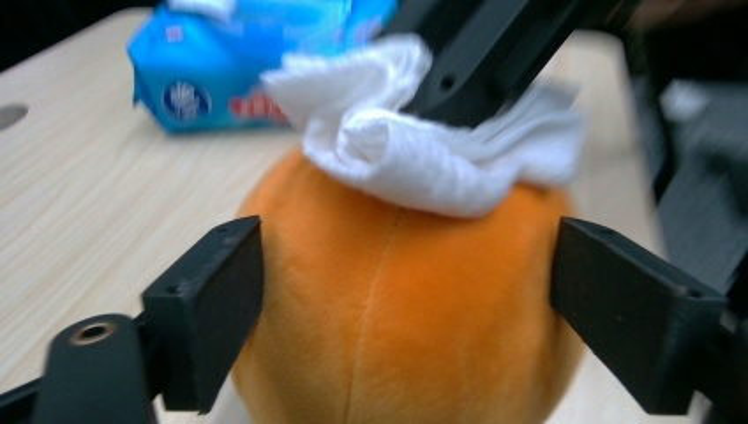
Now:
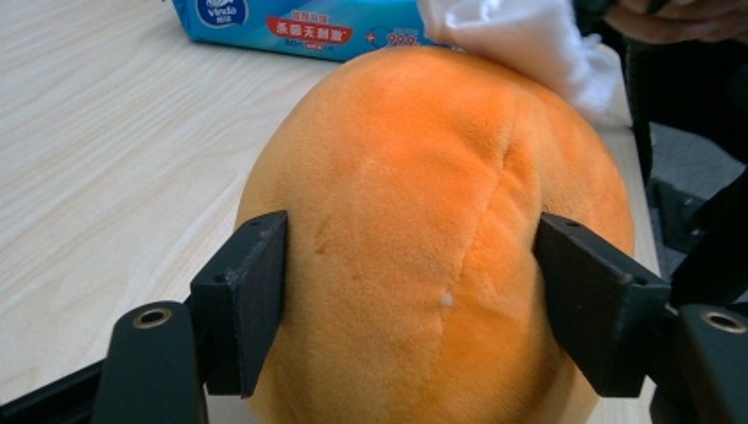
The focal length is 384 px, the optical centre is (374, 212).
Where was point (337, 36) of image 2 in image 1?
hidden
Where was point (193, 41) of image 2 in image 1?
[171, 132]
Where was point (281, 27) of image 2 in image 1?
[245, 106]
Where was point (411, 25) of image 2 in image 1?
hidden
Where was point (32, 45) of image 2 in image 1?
[32, 170]
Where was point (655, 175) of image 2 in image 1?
[713, 140]
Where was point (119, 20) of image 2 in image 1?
[106, 126]
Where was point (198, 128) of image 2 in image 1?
[171, 229]
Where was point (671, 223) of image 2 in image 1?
[745, 189]
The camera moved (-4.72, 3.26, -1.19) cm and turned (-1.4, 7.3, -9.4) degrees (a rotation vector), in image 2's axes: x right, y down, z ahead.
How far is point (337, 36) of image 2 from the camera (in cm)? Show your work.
Match in image 1: hidden, so can't triangulate
Estimated depth ≈ 27.6 cm
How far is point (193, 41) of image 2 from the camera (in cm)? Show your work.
Match in image 1: (171, 132)
Lens distortion: small
Corrected for the turn = (171, 132) rotated by (1.4, -7.3, 9.4) degrees = (121, 76)
Parallax in x = 121 - 193 = -72 px
Pixels from centre = 121 - 374 = -253 px
Depth = (focal length · move right - pixels from centre · move ahead) / parallax = (384 · (-4.72) - (-253) · (-1.19)) / (-72) = (-1812.48 - 301.07) / (-72) = -2113.55 / (-72) = 29.4 cm
